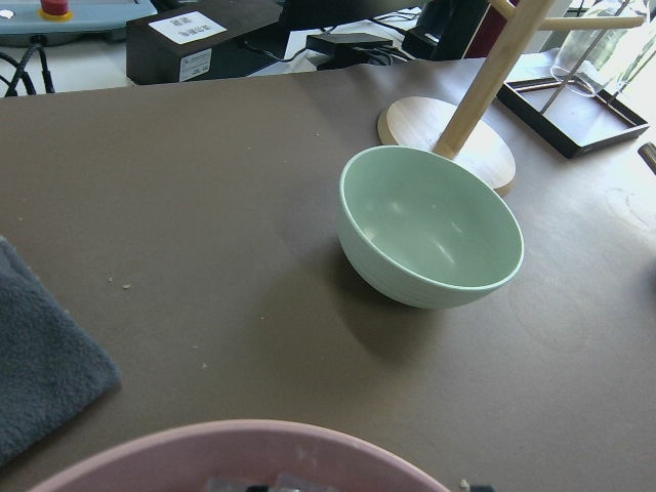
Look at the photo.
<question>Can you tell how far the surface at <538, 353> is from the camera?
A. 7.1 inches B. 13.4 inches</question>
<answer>B</answer>
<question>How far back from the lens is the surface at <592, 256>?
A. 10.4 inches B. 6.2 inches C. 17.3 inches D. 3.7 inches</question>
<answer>C</answer>
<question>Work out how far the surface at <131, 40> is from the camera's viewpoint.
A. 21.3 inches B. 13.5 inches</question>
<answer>A</answer>
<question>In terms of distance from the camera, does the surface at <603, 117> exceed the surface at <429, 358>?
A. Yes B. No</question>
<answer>A</answer>
